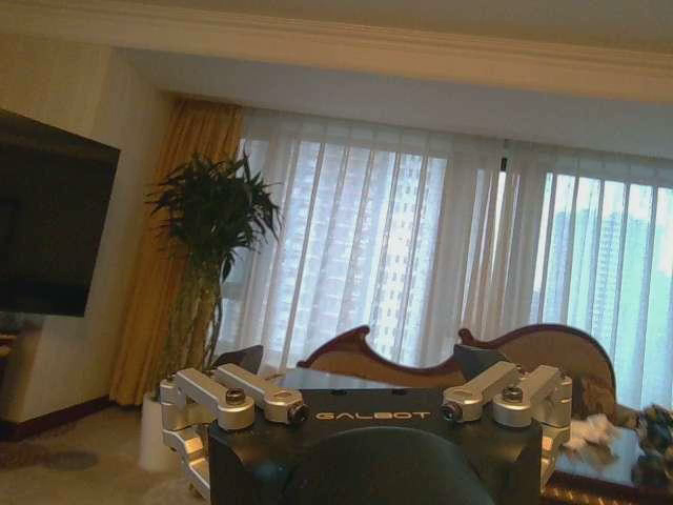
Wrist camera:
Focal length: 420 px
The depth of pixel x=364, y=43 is 7.0 ft.
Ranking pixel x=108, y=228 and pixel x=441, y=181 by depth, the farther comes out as pixel x=441, y=181.
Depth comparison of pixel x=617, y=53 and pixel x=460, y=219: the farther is pixel x=460, y=219.
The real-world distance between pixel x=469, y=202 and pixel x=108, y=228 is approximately 7.8 ft.
